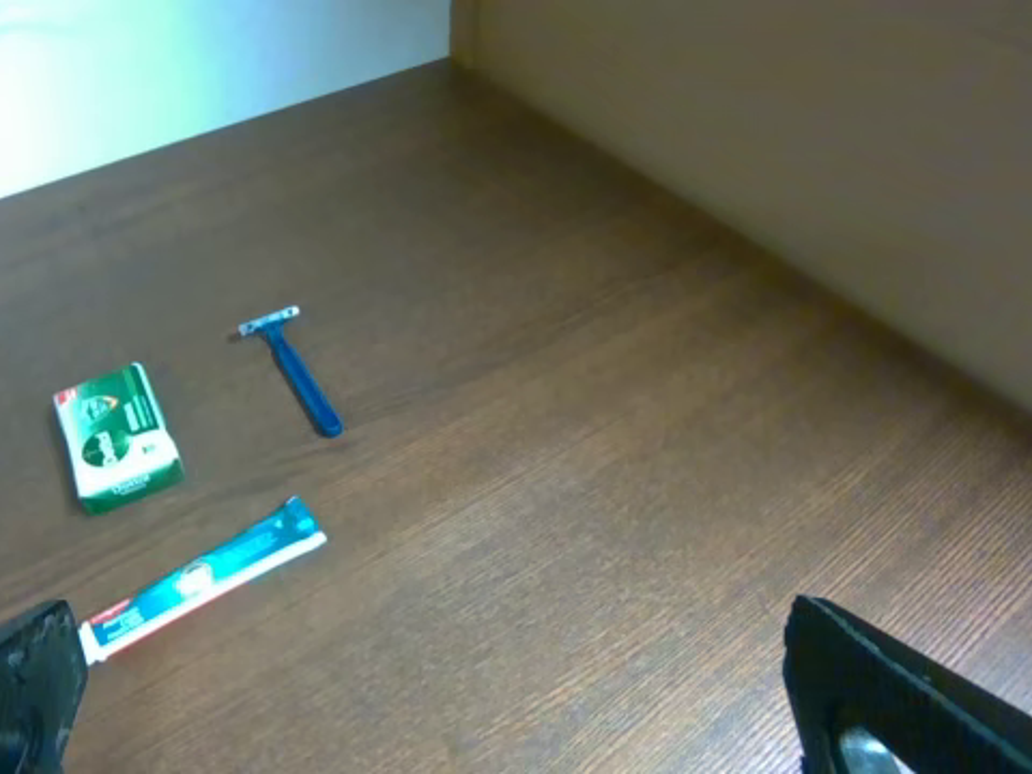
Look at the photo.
Bucketing x into two bins where bin 0 is the left half, which does the blue razor at (x=265, y=325) fall in, column 0 or column 1?
=> column 0
Starting a slow downward pan at the top of the picture, which would a viewer see before the other: the blue razor at (x=265, y=325) or the toothpaste tube at (x=284, y=536)?
=> the blue razor
To protect a centred gripper from the blue razor at (x=265, y=325), on which side should a bumper pad go, left or right?
=> left
If the arm on the image's right takes whichever of the two is further right, which does it take, the toothpaste tube at (x=284, y=536) or the green packet at (x=123, y=452)?
=> the toothpaste tube
If the picture were rotated 90 degrees clockwise, would the green packet at (x=123, y=452) appear below or above the toothpaste tube at (x=284, y=536)?
=> above
